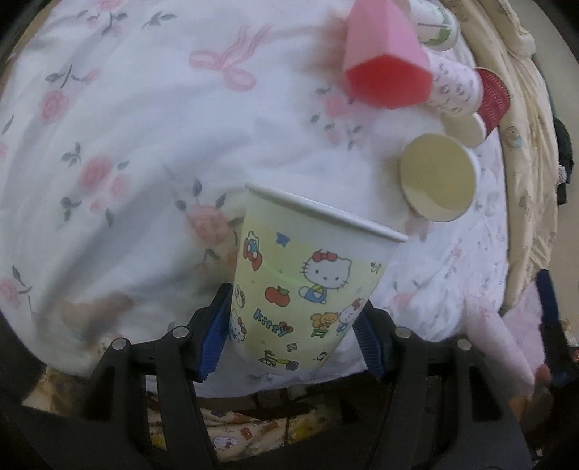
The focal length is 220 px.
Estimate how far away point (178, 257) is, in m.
0.105
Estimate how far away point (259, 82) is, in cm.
11.3
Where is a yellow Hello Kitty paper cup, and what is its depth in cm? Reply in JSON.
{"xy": [307, 285], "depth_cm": 6.9}
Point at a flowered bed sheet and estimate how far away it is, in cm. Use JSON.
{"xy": [126, 152], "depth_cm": 8.4}
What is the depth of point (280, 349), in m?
0.077
